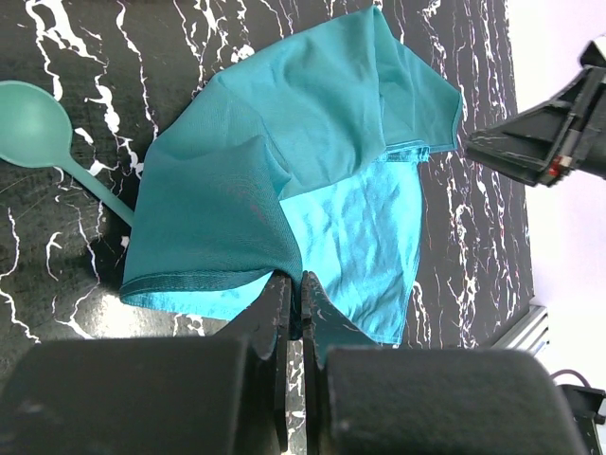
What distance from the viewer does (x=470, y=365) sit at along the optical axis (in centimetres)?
3.3

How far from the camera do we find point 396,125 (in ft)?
1.308

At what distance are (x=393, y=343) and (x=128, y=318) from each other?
0.682 feet

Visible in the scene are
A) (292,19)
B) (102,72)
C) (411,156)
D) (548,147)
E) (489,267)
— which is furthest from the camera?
(489,267)

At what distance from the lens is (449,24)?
1.672ft

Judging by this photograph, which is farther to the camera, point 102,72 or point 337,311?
point 102,72

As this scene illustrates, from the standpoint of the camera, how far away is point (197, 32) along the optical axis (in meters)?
0.268

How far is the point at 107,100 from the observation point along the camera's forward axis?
0.229m

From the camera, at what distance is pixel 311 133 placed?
31.6 centimetres

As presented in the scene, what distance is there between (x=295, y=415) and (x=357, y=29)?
1.160ft

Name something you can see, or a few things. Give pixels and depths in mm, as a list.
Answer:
- teal spoon (38, 122): 195 mm

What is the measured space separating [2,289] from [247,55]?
231 mm

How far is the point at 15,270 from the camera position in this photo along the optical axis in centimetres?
19.8

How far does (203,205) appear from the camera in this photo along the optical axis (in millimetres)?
179

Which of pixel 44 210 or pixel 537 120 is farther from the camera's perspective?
pixel 537 120

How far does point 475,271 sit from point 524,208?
0.738 ft

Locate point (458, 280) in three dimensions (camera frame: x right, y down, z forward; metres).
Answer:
(0.216, 0.069, 0.515)

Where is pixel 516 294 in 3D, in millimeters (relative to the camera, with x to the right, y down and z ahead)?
(377, 112, 650)
